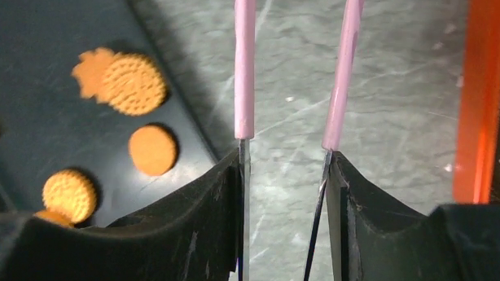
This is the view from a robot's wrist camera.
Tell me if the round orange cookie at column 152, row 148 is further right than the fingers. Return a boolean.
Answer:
false
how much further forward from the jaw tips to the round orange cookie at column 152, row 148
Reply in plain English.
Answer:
3 inches.
